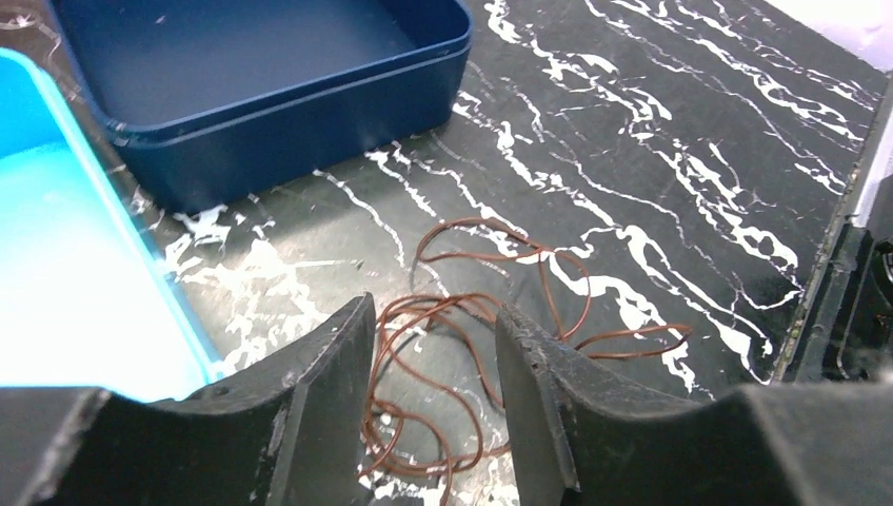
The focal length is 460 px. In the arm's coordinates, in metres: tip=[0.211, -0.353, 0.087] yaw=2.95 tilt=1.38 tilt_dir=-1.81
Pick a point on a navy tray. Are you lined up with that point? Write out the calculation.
Navy tray: at (283, 104)
Going straight down, the gripper lands at: (401, 367)
Error right in the picture ≈ -0.063 m
Error up in the picture ≈ 0.098 m
Picture right, in the arm's axes = (cos(yaw), sin(yaw)) = (cos(2.95), sin(2.95)) = (-0.982, 0.190)
Picture up, in the arm's axes = (-sin(yaw), cos(yaw)) = (-0.190, -0.982)
Move = error right × picture right + error up × picture up = -0.063 × (-0.982, 0.190) + 0.098 × (-0.190, -0.982) = (0.043, -0.108) m
New position = tip + move = (0.211, -0.353) + (0.043, -0.108) = (0.254, -0.461) m
Length of the move = √(0.043² + (-0.108)²) = 0.116 m
Lined up (within 0.02 m)? 0.116 ≥ 0.02, so no
